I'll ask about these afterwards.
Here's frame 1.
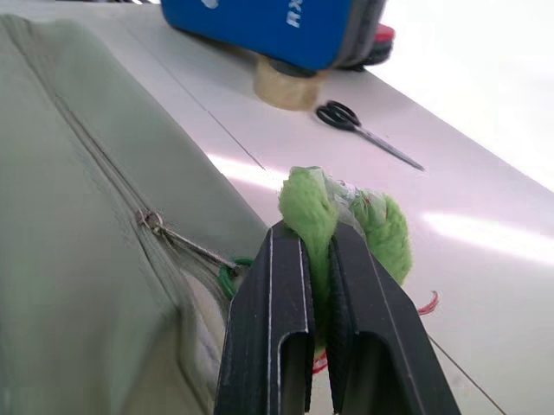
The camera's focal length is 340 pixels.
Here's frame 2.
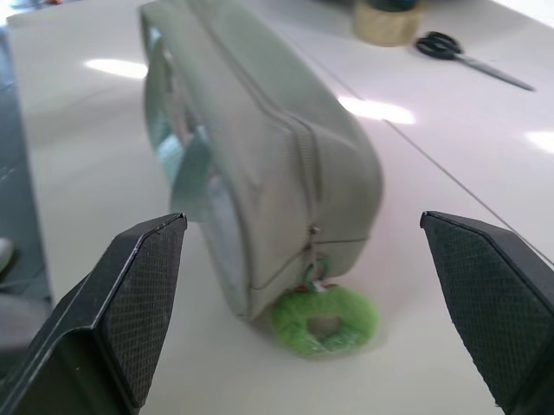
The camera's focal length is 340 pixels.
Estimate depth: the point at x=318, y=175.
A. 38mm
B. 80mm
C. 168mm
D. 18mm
C. 168mm
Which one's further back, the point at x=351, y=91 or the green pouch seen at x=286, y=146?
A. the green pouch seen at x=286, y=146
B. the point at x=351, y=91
B. the point at x=351, y=91
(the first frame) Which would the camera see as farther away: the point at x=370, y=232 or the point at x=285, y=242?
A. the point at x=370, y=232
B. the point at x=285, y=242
A. the point at x=370, y=232
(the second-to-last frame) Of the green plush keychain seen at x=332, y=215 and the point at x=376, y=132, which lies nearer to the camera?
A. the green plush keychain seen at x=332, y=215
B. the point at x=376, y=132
A. the green plush keychain seen at x=332, y=215
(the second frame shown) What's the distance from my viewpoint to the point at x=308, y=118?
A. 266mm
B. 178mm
B. 178mm
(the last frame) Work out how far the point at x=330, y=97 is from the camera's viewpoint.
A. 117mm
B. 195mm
B. 195mm
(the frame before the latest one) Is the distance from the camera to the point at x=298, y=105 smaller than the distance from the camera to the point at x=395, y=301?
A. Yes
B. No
B. No
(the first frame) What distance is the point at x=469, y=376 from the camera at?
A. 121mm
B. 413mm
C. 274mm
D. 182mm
C. 274mm
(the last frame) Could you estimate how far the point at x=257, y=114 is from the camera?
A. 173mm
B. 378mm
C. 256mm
A. 173mm
